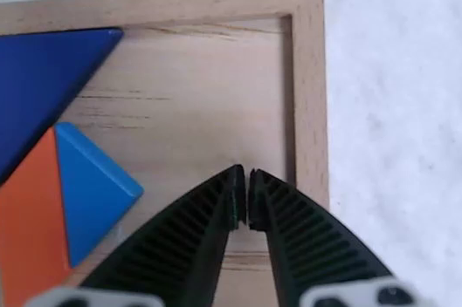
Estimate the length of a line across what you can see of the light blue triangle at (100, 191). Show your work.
True span: about 2.6 cm
Edge pixels: (62, 195), (140, 187)
Span in pixels = sqrt((140 - 62)^2 + (195 - 187)^2) = 78 px
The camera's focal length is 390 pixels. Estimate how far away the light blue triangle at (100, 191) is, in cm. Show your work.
Distance from the camera = focal length * true span / span in pixels = 390 * 2.6 / 78 = 13.0 cm
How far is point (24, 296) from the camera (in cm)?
13.9
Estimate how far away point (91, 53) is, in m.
0.130
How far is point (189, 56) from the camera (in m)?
0.134
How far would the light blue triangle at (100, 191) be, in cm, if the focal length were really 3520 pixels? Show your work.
Distance from the camera = focal length * true span / span in pixels = 3520 * 2.6 / 78 = 117.3 cm
